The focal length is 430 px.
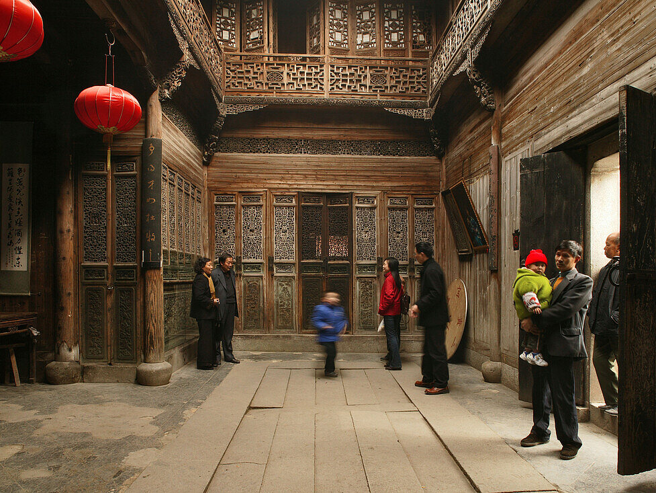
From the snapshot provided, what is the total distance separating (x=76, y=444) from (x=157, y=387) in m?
1.83

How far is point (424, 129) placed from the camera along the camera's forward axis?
27.0 feet

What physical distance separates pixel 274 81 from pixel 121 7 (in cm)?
334

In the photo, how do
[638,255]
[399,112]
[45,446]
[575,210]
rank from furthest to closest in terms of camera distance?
1. [399,112]
2. [575,210]
3. [45,446]
4. [638,255]

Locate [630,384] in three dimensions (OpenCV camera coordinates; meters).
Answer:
(1.92, 0.87, 2.75)

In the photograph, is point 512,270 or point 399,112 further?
point 399,112

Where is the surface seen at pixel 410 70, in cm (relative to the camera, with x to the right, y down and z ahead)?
(150, -318, 784)

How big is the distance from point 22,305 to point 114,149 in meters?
2.29

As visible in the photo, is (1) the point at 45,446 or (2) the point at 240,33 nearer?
(1) the point at 45,446

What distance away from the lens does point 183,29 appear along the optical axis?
5543 mm

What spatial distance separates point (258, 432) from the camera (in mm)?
3824

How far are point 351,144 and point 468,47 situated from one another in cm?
292

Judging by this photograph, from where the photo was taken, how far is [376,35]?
8.11 metres

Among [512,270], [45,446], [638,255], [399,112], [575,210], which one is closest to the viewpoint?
[638,255]

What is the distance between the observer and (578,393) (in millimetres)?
4158

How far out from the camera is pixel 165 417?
422 centimetres

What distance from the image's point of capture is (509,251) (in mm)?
5279

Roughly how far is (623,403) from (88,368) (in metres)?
5.62

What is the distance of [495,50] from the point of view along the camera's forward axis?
5548 millimetres

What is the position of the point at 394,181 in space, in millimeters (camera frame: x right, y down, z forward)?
(1255, -1218, 8177)

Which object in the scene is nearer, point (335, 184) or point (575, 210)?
point (575, 210)

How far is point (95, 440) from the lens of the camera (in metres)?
3.60

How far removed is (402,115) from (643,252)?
592 cm
